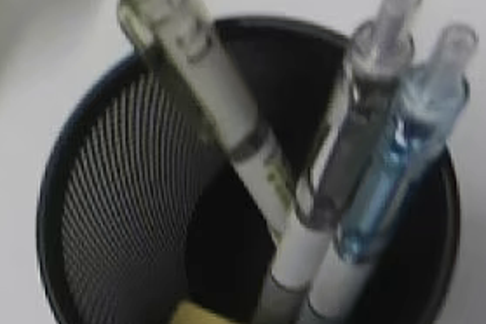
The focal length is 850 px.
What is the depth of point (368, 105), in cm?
14.7
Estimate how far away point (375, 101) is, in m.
0.15
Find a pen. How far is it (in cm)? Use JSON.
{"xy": [162, 13], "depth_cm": 15.2}
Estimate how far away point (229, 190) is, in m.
0.25
